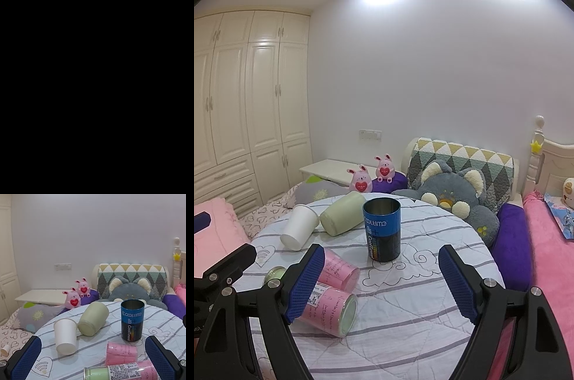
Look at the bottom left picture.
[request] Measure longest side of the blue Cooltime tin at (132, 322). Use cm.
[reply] Best guess, 12.2 cm.
